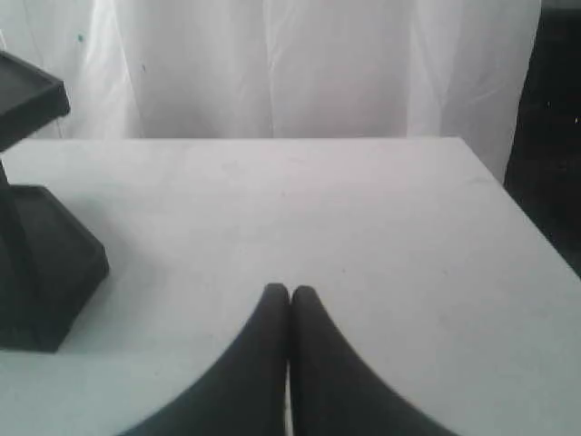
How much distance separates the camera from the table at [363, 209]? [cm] ~48.7 centimetres
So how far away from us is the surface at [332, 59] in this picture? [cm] ~67.4 centimetres
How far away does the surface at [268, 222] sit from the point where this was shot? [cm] ~47.2 centimetres
